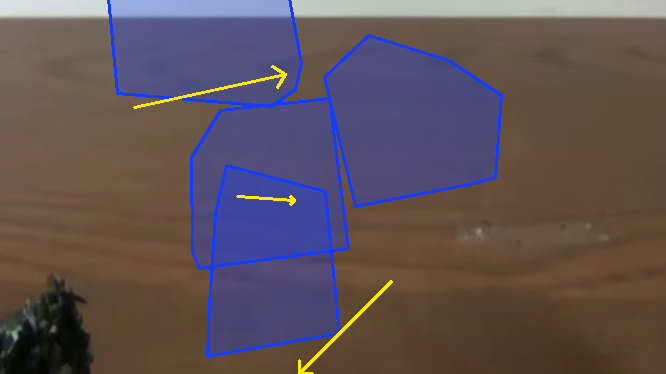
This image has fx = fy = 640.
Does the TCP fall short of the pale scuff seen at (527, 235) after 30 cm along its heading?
No.
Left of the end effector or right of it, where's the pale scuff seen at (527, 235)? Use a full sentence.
With respect to the fingers, the pale scuff seen at (527, 235) is located on the right.
